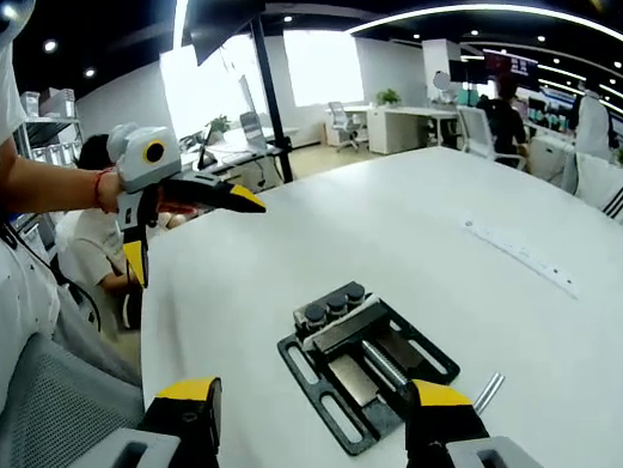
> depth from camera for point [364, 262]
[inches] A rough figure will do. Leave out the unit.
15
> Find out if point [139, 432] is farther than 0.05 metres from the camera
Yes.
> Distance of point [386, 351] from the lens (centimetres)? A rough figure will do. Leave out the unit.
21
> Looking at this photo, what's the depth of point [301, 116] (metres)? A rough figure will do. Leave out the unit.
4.25
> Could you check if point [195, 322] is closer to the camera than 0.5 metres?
Yes.
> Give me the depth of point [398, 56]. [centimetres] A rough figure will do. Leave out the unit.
427
